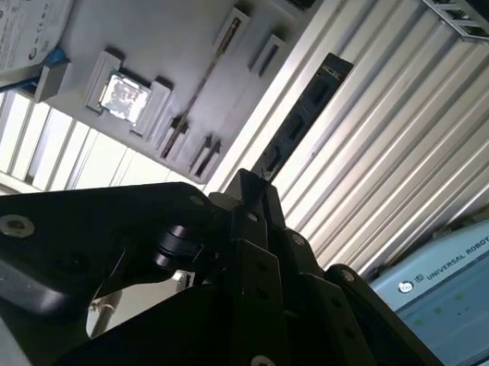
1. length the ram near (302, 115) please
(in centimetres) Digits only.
5
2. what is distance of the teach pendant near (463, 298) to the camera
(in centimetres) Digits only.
42
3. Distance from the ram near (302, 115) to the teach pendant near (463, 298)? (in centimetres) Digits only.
39
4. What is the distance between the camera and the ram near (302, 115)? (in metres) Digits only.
0.14
